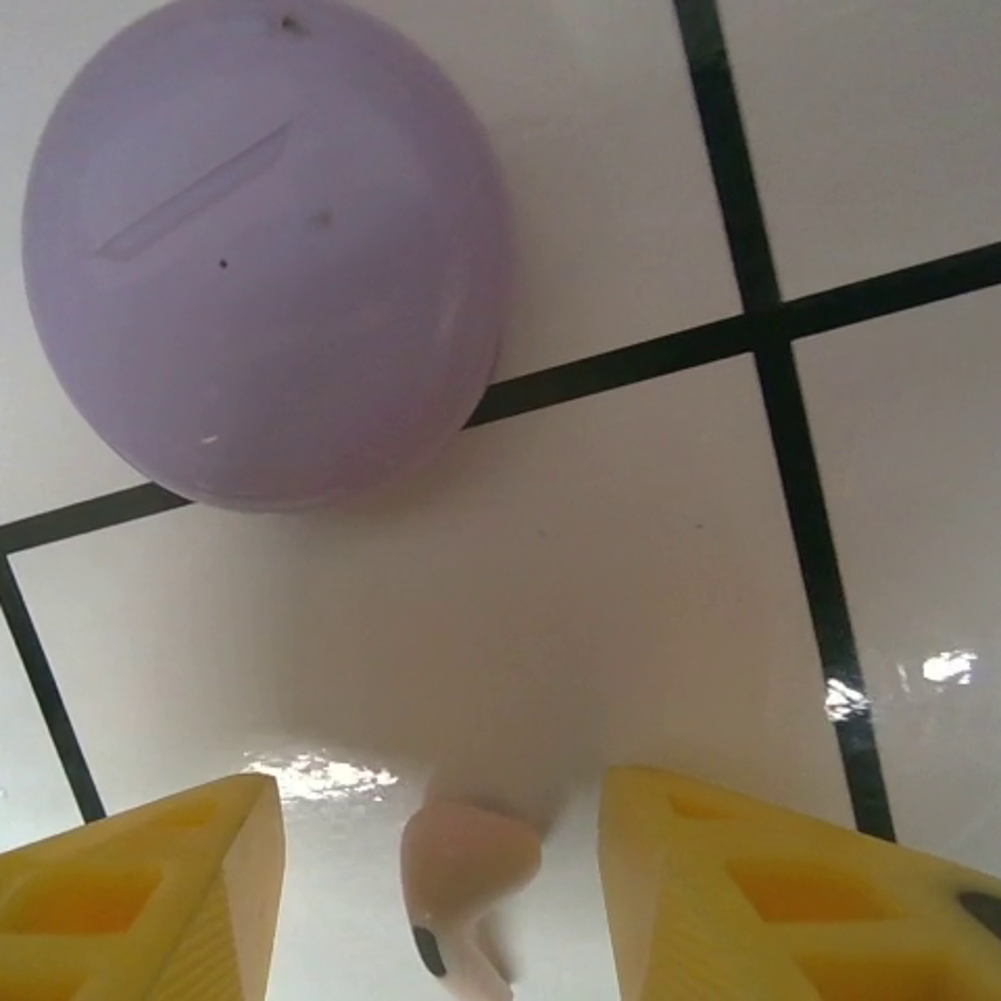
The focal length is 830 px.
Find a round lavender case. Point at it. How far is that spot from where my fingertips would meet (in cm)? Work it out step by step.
Where the fingertips would meet: at (441, 813), depth ≈ 9.3 cm
Round lavender case: at (267, 240), depth ≈ 7.6 cm
Forward = object depth - fingertip depth = 7.6 - 9.3 = -1.7 cm
Right of the fingertips ≈ -1.6 cm
Down from the fingertips ≈ -5.9 cm
Straight-line distance = √(forward² + right² + down²) = √((-1.7)² + (-1.6)² + (-5.9)²) = 6.3 cm
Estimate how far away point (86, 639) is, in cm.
11.0
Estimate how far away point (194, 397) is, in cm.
8.1
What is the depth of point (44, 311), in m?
0.083
